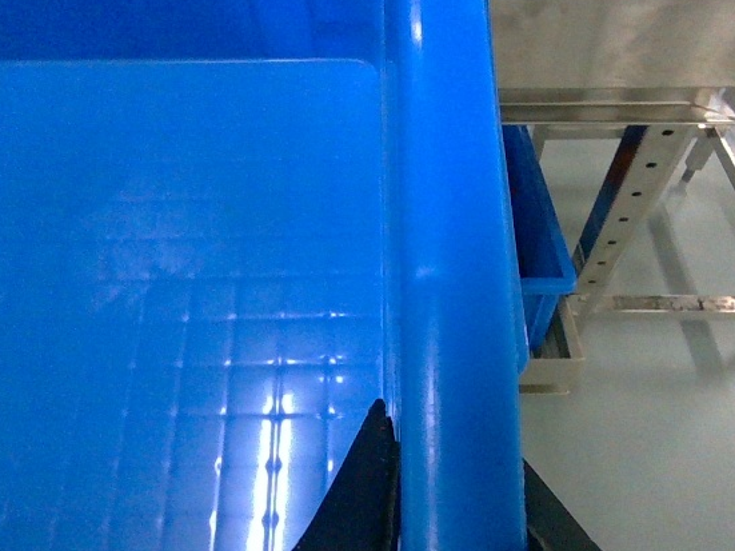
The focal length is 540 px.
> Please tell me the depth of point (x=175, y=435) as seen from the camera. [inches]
8.8 inches.
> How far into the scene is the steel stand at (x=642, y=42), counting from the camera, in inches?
15.9 inches.
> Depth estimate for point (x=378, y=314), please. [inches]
9.5 inches.
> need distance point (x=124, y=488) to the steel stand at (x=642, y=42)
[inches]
17.7 inches.
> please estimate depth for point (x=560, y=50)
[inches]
16.1 inches.
